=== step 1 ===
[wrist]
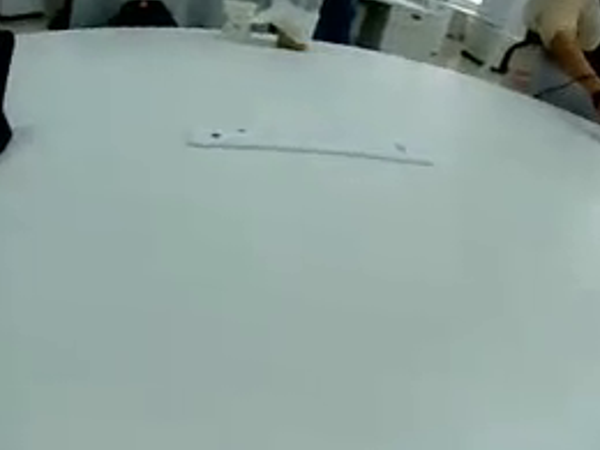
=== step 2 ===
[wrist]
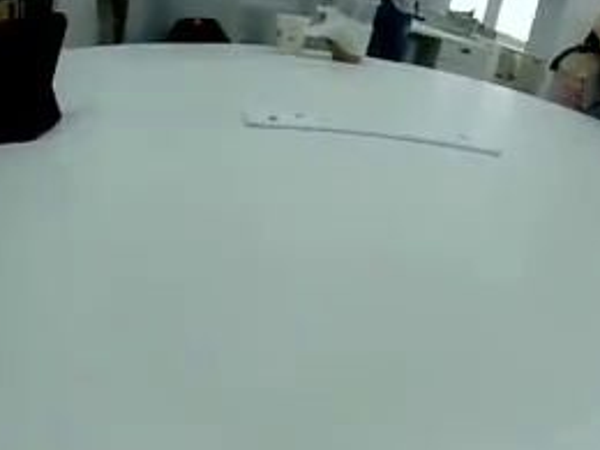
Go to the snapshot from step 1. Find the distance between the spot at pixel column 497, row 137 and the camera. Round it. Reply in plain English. The depth is 0.81 metres.
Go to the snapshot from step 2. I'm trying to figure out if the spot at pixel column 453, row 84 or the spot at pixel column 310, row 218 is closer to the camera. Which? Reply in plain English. The closer one is the spot at pixel column 310, row 218.
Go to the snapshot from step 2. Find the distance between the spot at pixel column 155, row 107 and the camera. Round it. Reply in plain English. It's about 0.53 metres away.
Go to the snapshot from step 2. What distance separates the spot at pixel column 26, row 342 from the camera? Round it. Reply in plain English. Depth: 0.20 metres.
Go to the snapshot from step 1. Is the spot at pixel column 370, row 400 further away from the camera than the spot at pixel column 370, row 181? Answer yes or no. no
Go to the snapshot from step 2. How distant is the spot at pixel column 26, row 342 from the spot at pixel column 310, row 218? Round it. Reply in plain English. It's about 0.20 metres.
